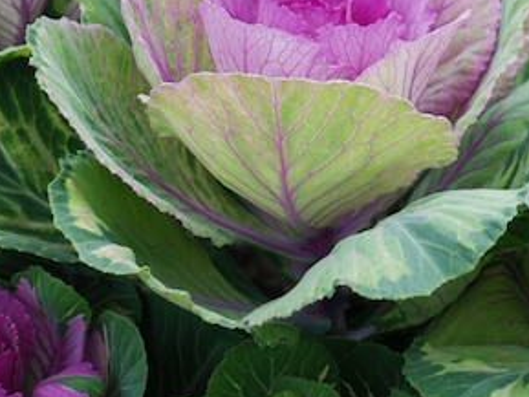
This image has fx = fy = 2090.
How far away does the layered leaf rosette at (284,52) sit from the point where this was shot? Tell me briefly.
It's 1.002 m away.
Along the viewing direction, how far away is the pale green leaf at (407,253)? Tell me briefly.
Close to 0.991 m.
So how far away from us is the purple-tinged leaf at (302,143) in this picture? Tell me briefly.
Somewhere near 1.003 m.
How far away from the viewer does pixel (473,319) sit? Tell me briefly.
Pixel (473,319) sits about 1.089 m away.
